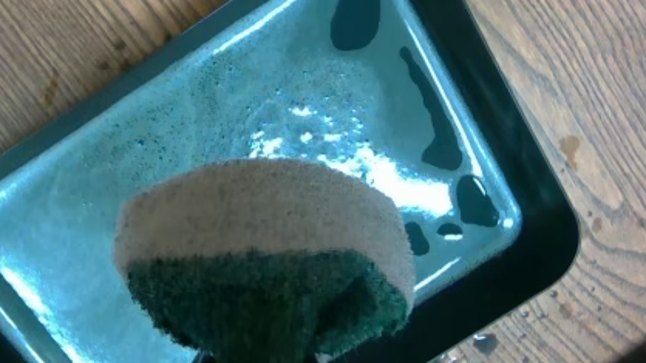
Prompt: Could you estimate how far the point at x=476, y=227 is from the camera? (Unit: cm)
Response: 27.3 centimeters

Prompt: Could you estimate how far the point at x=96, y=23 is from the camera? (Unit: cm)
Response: 22.1 centimeters

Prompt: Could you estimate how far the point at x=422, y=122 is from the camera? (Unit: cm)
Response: 25.5 centimeters

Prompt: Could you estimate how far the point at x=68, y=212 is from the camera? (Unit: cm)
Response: 22.8 centimeters

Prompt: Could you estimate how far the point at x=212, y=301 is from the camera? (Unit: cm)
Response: 7.4 centimeters

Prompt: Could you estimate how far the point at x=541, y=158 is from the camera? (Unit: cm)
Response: 23.3 centimeters

